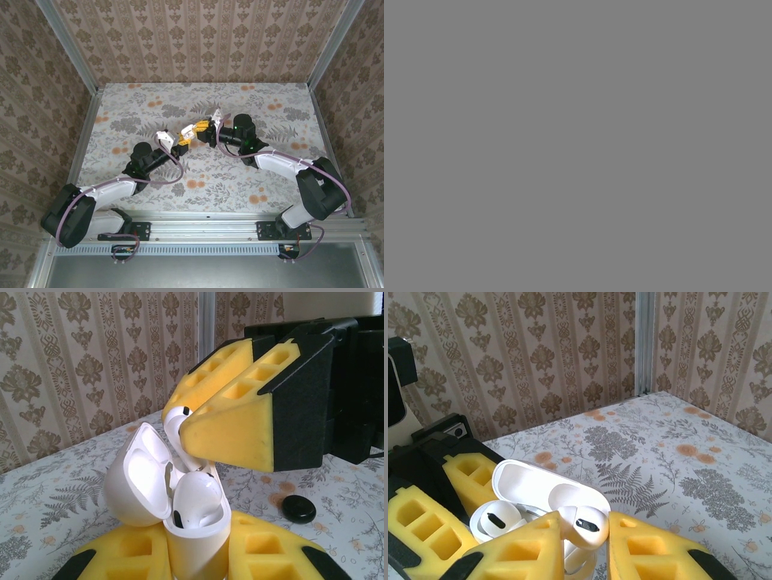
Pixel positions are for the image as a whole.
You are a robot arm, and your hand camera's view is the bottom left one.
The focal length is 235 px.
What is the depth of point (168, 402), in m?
0.117
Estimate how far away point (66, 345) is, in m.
0.489
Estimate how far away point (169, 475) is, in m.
0.084
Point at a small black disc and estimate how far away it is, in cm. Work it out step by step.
Position in the image: (299, 510)
Edge pixels: (281, 509), (316, 509)
Size in the image = 316 - 281 = 35 px
Physical size: about 4.9 cm
Depth = focal length * physical size / size in the image = 235 * 4.9 / 35 = 32.9 cm
